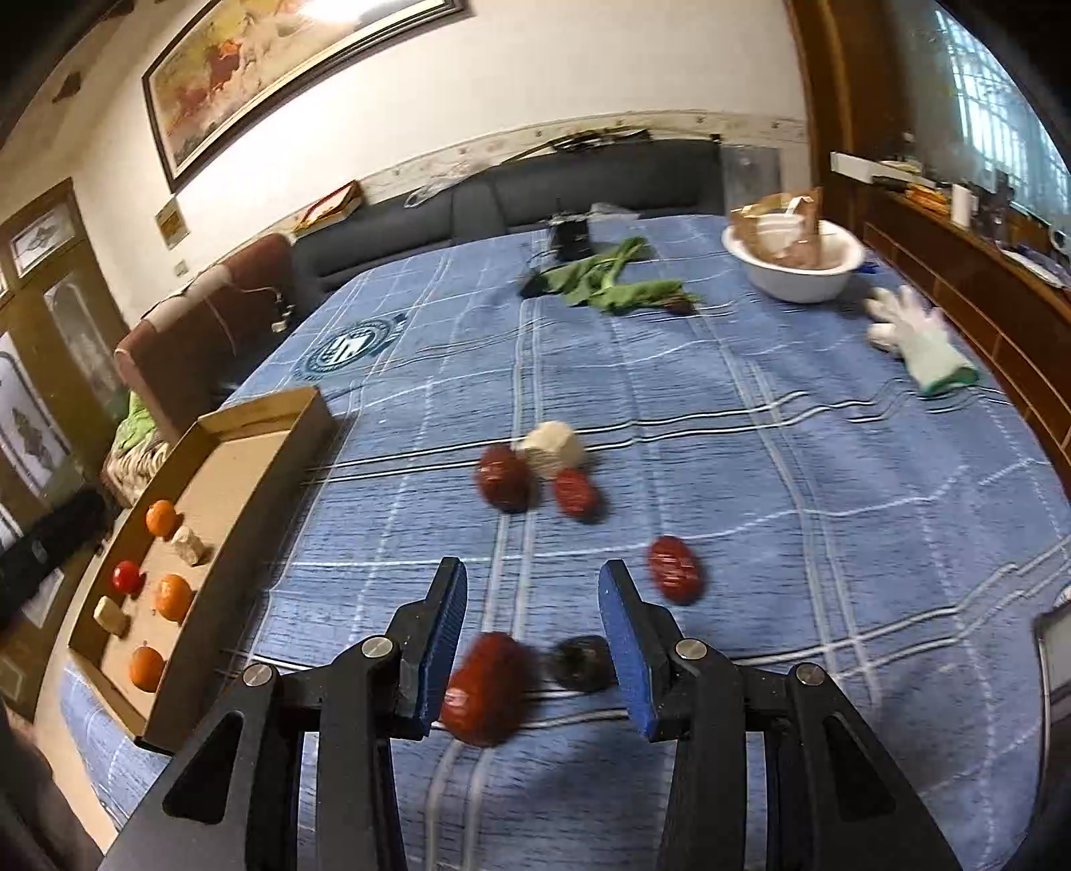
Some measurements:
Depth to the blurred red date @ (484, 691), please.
about 13.2cm
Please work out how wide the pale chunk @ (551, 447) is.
about 3.1cm
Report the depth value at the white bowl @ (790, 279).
about 28.6cm
